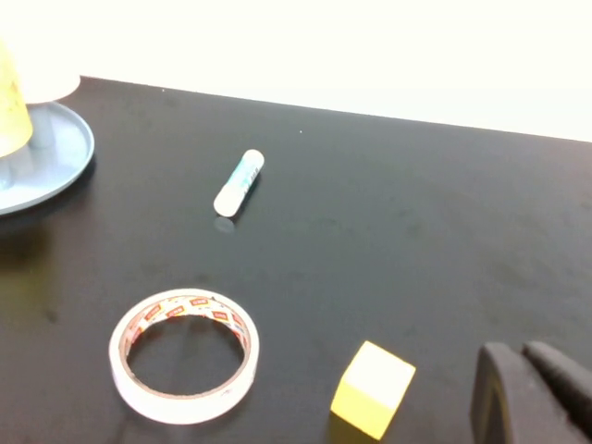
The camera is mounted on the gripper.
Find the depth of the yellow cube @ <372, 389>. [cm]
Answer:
32.7
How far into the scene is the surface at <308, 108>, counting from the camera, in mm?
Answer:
653
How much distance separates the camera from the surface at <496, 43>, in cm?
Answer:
62.4
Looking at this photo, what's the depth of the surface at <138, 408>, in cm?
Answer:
33.6
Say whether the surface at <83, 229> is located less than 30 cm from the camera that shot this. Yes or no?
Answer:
No.
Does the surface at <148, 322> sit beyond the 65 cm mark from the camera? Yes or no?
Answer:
No.
